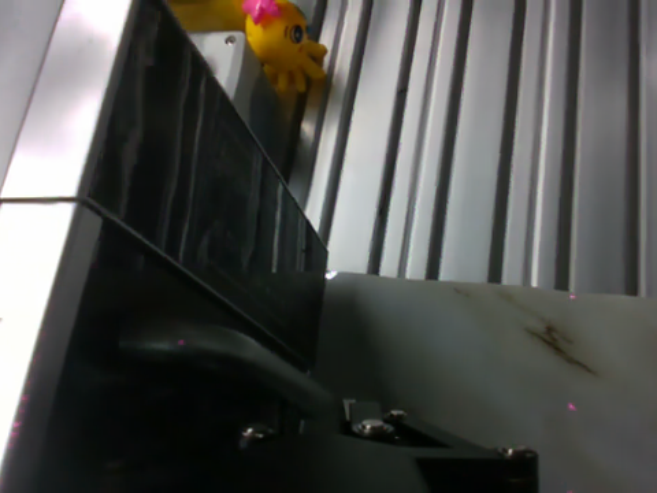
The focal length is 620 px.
<question>i need the depth for point 642,392
1) 53.0 cm 2) 35.5 cm</question>
<answer>2</answer>
<question>i need the depth for point 372,354
1) 39.6 cm 2) 22.1 cm</question>
<answer>1</answer>
<question>i need the depth for point 147,86
1) 18.1 cm 2) 8.5 cm 3) 4.0 cm 4) 38.3 cm</question>
<answer>1</answer>
<question>i need the depth for point 199,410
1) 4.5 cm 2) 19.4 cm 3) 9.4 cm</question>
<answer>2</answer>
<question>i need the depth for point 149,180
1) 34.1 cm 2) 64.0 cm 3) 120.1 cm 4) 18.2 cm</question>
<answer>4</answer>
